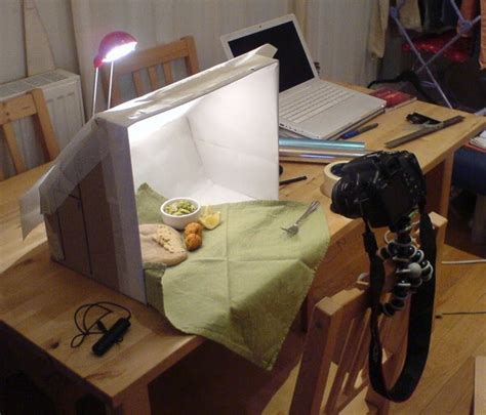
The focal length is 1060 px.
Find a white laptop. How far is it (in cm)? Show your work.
Pixel: (305, 82)
Edge pixels: (243, 29), (352, 127)
Size in the image = √((352 − 243)² + (127 − 29)²) = 147 px
Actual size ≈ 40.6 cm
Distance from the camera = focal length × actual size ÷ size in the image = 1060 × 40.6 ÷ 147 = 292.8 cm
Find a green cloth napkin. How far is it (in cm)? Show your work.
Pixel: (239, 275)
Edge pixels: (149, 301), (325, 250)
Size in the image = √((325 − 149)² + (301 − 250)²) = 183 px
Actual size ≈ 36.0 cm
Distance from the camera = focal length × actual size ÷ size in the image = 1060 × 36.0 ÷ 183 = 208.5 cm
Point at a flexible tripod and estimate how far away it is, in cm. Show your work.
Pixel: (405, 267)
Edge pixels: (401, 308), (409, 220)
Size in the image = √((409 − 401)² + (308 − 220)²) = 88 px
Actual size ≈ 15.5 cm
Distance from the camera = focal length × actual size ÷ size in the image = 1060 × 15.5 ÷ 88 = 186.7 cm
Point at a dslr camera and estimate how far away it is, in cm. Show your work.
Pixel: (380, 189)
Edge pixels: (331, 198), (424, 180)
Size in the image = √((424 − 331)² + (198 − 180)²) = 95 px
Actual size ≈ 16.0 cm
Distance from the camera = focal length × actual size ÷ size in the image = 1060 × 16.0 ÷ 95 = 178.5 cm
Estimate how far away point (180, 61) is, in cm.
317.9
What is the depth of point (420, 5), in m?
3.961
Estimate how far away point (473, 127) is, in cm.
276.4
